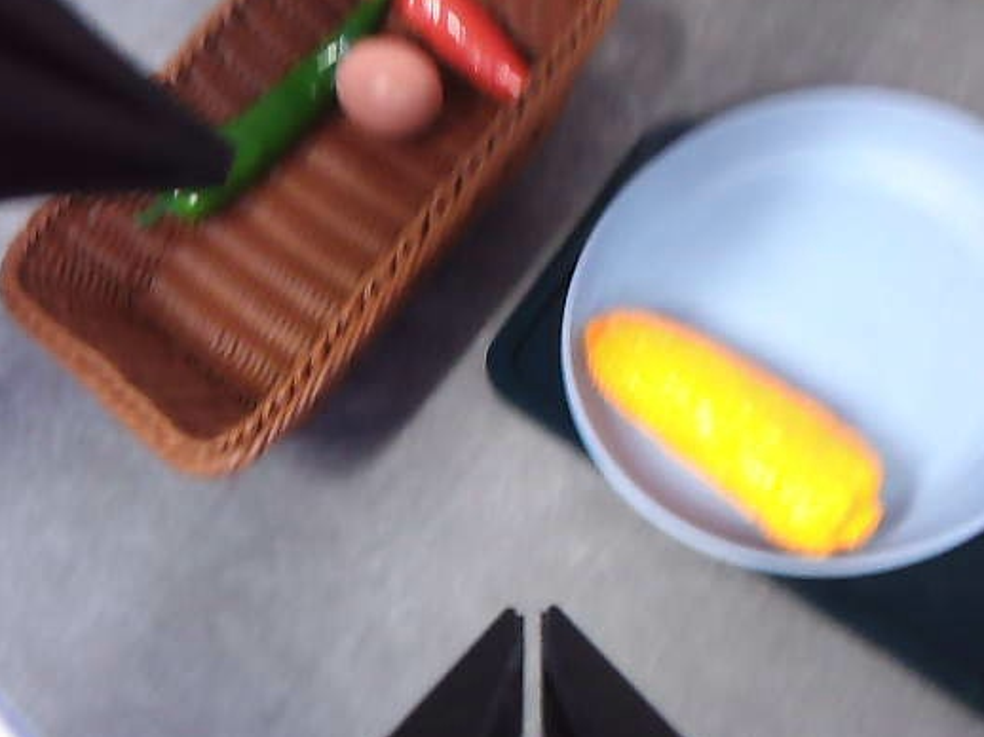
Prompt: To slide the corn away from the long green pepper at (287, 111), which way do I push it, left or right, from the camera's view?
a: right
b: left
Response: a

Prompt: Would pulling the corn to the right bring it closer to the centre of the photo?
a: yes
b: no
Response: b

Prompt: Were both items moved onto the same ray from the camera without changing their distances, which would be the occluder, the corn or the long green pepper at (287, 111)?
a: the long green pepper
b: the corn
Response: b

